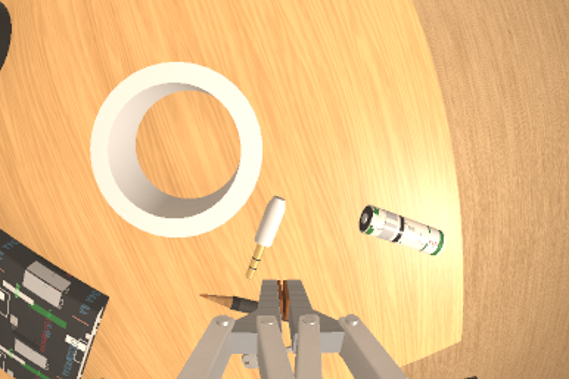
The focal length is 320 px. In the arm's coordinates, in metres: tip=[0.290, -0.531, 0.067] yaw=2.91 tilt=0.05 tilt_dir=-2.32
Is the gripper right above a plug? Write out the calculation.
Plug: pixel (266, 232)
Going straight down, the gripper lands at: (269, 226)
Gap right in the picture ≈ -0.002 m
Gap up in the picture ≈ -0.005 m
Picture right, in the arm's axes = (cos(yaw), sin(yaw)) = (cos(2.91), sin(2.91)) = (-0.973, 0.230)
Picture up, in the arm's axes = (-sin(yaw), cos(yaw)) = (-0.230, -0.973)
Move = gap right × picture right + gap up × picture up = -0.002 × (-0.973, 0.230) + (-0.005) × (-0.230, -0.973) = (0.003, 0.004) m
Goal = tip + move = (0.290, -0.531) + (0.003, 0.004) = (0.293, -0.527) m
Length of the move = √(0.003² + 0.004²) = 0.005 m
Lined up (within 0.02 m)? 0.005 < 0.02, so yes
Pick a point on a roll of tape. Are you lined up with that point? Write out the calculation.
Roll of tape: pixel (126, 167)
Going straight down, the gripper lands at: (269, 226)
Gap right in the picture ≈ -0.093 m
Gap up in the picture ≈ 0.043 m
Picture right, in the arm's axes = (cos(yaw), sin(yaw)) = (cos(2.91), sin(2.91)) = (-0.973, 0.230)
Picture up, in the arm's axes = (-sin(yaw), cos(yaw)) = (-0.230, -0.973)
Move = gap right × picture right + gap up × picture up = -0.093 × (-0.973, 0.230) + 0.043 × (-0.230, -0.973) = (0.081, -0.063) m
Goal = tip + move = (0.290, -0.531) + (0.081, -0.063) = (0.371, -0.594) m
Length of the move = √(0.081² + (-0.063)²) = 0.103 m
Lined up (within 0.02 m)? 0.103 ≥ 0.02, so no
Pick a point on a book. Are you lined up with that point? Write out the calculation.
Book: pixel (8, 292)
Going straight down, the gripper lands at: (269, 226)
Gap right in the picture ≈ -0.226 m
Gap up in the picture ≈ -0.060 m
Picture right, in the arm's axes = (cos(yaw), sin(yaw)) = (cos(2.91), sin(2.91)) = (-0.973, 0.230)
Picture up, in the arm's axes = (-sin(yaw), cos(yaw)) = (-0.230, -0.973)
Move = gap right × picture right + gap up × picture up = -0.226 × (-0.973, 0.230) + (-0.060) × (-0.230, -0.973) = (0.234, 0.006) m
Goal = tip + move = (0.290, -0.531) + (0.234, 0.006) = (0.524, -0.525) m
Length of the move = √(0.234² + 0.006²) = 0.234 m
Lined up (within 0.02 m)? 0.234 ≥ 0.02, so no
